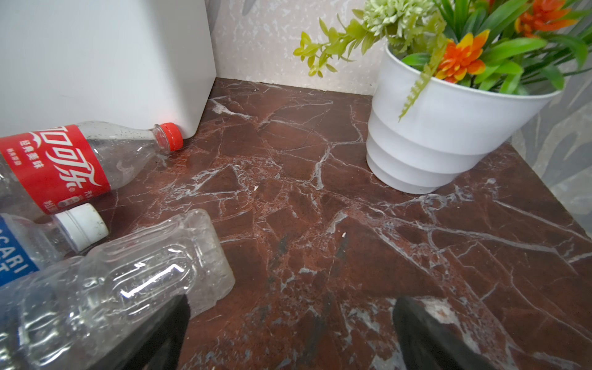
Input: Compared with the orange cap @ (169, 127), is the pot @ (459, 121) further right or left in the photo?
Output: right
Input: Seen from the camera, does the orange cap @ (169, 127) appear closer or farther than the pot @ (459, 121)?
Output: farther
